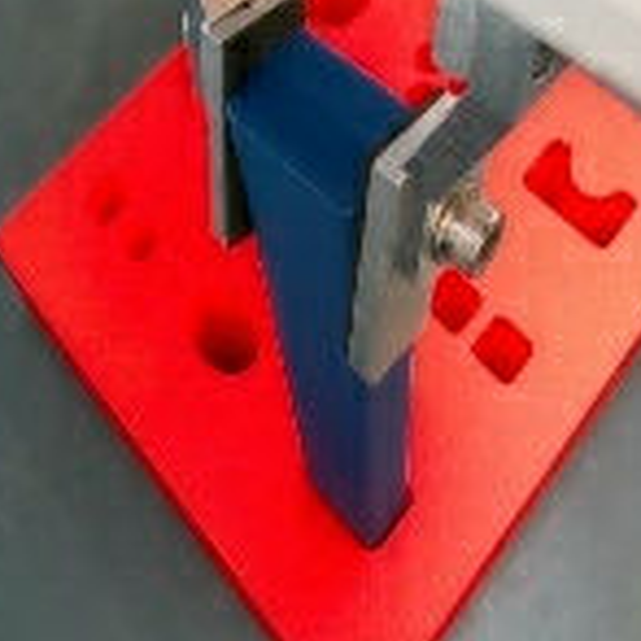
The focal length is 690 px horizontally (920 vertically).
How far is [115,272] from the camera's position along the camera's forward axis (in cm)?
28.9

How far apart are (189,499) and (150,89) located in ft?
0.53

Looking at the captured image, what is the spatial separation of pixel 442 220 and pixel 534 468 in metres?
0.15

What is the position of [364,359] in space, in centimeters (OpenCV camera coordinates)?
(0.9, 0.6, 14.2)

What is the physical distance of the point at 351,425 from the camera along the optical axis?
0.585ft

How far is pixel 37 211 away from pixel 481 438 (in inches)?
8.12

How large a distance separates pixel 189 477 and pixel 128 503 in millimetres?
64

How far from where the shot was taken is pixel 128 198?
310mm

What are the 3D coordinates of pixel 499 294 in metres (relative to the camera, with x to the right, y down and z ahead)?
(0.070, -0.007, 0.278)

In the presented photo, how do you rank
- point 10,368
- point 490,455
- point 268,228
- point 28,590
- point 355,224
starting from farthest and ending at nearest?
point 10,368, point 28,590, point 490,455, point 268,228, point 355,224

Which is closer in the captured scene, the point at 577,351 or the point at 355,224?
the point at 355,224

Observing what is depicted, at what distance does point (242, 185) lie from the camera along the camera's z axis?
149 mm

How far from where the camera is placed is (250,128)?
13.3 cm

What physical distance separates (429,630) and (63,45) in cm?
29.2

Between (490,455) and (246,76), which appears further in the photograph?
(490,455)

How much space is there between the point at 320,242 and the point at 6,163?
0.28 meters

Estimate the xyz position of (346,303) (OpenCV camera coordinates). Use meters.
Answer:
(0.005, -0.002, 0.142)

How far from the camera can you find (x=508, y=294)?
0.911 ft

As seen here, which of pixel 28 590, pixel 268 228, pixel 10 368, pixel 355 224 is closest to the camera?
pixel 355 224

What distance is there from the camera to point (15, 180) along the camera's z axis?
35.7cm

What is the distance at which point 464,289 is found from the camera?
28.5 centimetres

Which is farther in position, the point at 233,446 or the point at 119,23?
the point at 119,23

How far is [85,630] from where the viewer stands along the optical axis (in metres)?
0.28
